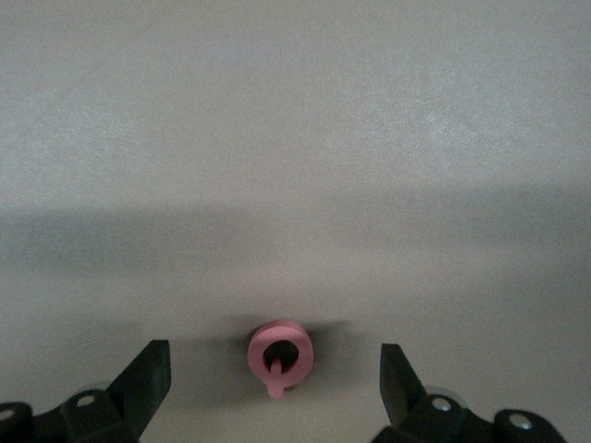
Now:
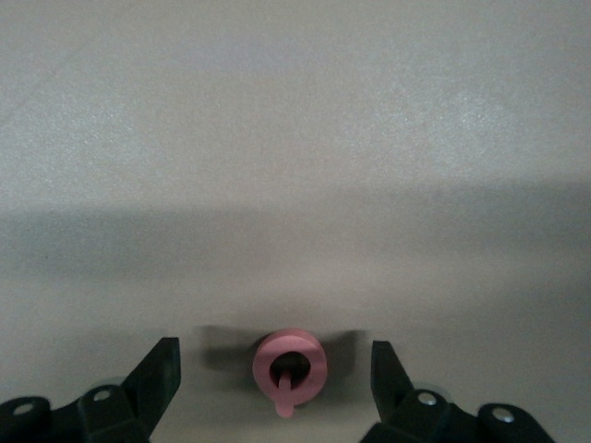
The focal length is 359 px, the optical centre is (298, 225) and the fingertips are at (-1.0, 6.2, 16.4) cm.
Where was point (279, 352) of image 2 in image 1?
[271, 341]
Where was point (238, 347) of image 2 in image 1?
[233, 336]
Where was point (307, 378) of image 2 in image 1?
[296, 364]
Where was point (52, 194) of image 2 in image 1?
[65, 200]
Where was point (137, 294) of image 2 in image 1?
[142, 291]
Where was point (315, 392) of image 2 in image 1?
[303, 376]
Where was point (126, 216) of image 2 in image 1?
[134, 220]
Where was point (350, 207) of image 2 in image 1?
[334, 213]
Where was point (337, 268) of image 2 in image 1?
[323, 266]
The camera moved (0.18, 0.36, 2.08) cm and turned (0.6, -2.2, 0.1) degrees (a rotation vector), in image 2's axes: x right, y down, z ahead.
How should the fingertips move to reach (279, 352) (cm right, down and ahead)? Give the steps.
Same point in image 1: (271, 341)
Lens distortion: small
With the camera's turn undone = (271, 341) rotated by (-0.6, 2.2, -0.1) degrees = (285, 345)
Shift in y = 345 - 352 = -7 px, too small to triangulate
Depth ≈ 15.4 cm
Right of the camera = (x - centre x) * depth / focal length = (279 - 298) * 15.4 / 359 = -0.8 cm
Down from the camera = (y - centre y) * depth / focal length = (352 - 225) * 15.4 / 359 = 5.4 cm
Offset = (right, down, depth) - fingertips = (-0.8, 5.4, 15.4) - (-1.0, 6.2, 16.4) = (0.2, -0.8, -1.0) cm
Between the fingers? yes
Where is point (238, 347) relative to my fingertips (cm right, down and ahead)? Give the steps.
Same point in image 1: (233, 336)
Lens distortion: small
With the camera's turn undone = (233, 336) rotated by (-0.6, 2.2, -0.1) degrees = (247, 340)
Shift in x = 247 - 238 = 9 px, too small to triangulate
Depth ≈ 16.2 cm
Right of the camera = (x - centre x) * depth / focal length = (238 - 298) * 16.2 / 359 = -2.7 cm
Down from the camera = (y - centre y) * depth / focal length = (347 - 225) * 16.2 / 359 = 5.5 cm
Offset = (right, down, depth) - fingertips = (-2.7, 5.5, 16.2) - (-1.0, 6.2, 16.4) = (-1.7, -0.7, -0.2) cm
Between the fingers? yes
